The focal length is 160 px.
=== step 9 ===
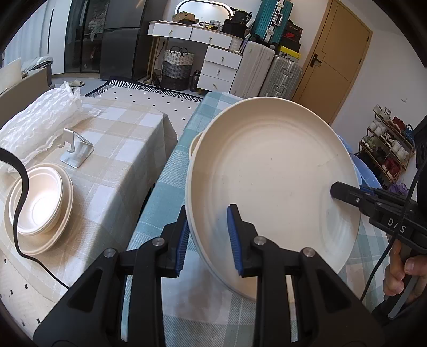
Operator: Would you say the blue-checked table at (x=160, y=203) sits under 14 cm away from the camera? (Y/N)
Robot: N
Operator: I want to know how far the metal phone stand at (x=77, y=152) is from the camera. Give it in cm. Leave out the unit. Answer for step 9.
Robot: 35.7
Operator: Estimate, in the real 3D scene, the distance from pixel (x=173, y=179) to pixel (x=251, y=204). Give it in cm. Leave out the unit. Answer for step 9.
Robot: 15.5
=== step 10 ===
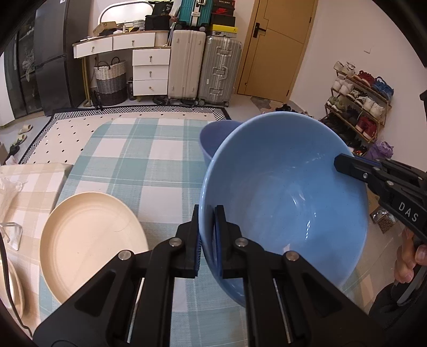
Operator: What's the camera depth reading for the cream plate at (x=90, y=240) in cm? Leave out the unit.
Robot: 22.8
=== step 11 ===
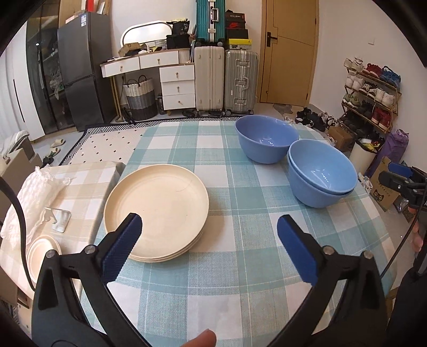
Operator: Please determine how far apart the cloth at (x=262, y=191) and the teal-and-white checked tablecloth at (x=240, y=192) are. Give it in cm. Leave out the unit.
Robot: 6.2
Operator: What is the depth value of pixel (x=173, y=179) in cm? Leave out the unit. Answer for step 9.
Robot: 26.9
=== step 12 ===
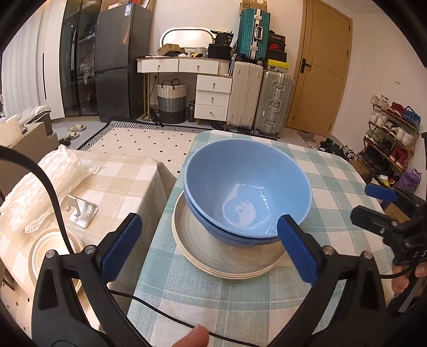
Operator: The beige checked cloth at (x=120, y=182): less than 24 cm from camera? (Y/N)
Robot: N
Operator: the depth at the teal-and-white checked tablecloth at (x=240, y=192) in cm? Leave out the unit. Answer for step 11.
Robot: 41.7
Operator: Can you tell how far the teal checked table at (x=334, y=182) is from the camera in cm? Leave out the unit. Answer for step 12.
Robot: 49.6
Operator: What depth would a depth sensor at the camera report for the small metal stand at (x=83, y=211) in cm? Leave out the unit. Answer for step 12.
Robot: 38.9
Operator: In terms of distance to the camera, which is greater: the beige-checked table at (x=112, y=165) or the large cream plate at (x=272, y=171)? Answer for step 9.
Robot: beige-checked table
